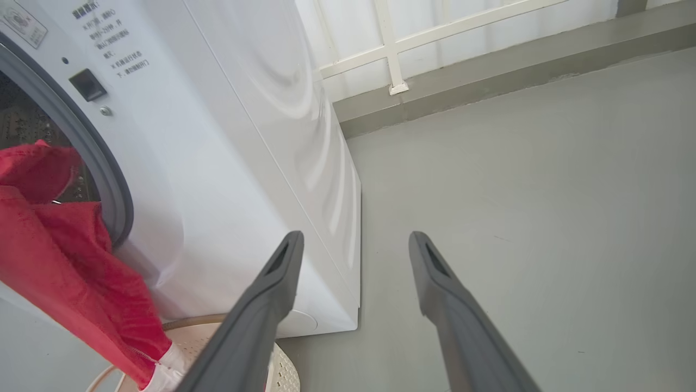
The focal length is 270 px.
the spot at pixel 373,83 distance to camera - 1.064 m
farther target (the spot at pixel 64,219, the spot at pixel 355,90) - the spot at pixel 355,90
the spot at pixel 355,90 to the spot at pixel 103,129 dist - 0.937 m
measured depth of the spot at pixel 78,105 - 0.227 m
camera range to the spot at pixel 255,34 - 0.309 m
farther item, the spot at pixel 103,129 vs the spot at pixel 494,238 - the spot at pixel 494,238
